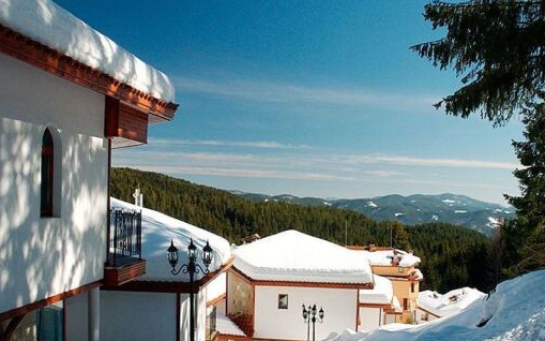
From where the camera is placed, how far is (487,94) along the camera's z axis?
8.10 m

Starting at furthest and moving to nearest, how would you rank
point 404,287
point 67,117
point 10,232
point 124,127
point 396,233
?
point 396,233 → point 404,287 → point 124,127 → point 67,117 → point 10,232

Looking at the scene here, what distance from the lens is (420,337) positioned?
11731 millimetres

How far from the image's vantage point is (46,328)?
7.89 metres

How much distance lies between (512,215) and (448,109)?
25654mm

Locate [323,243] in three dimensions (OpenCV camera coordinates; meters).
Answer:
(2.65, 3.81, 24.56)

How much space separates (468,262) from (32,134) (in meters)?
65.6

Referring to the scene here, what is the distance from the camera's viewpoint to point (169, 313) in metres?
11.4

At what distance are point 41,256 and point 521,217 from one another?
88.2 feet

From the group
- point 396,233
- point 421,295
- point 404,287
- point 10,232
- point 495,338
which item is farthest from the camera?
point 396,233

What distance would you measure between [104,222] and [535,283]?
10.7 m

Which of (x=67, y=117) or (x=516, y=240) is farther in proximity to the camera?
(x=516, y=240)

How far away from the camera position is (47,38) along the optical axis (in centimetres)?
503

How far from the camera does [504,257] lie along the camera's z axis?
4642 centimetres

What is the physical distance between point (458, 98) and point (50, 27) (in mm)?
6569

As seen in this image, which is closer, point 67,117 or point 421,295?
point 67,117

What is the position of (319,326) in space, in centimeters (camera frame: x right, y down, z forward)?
(212, 703, 2124)

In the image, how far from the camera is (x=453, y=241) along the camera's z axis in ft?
241

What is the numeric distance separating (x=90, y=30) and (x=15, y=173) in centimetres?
201

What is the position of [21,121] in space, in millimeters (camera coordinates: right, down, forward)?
(-2864, -555, 5380)

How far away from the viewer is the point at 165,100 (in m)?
8.24

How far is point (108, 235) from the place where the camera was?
7.71 meters

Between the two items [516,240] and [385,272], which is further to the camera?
[385,272]
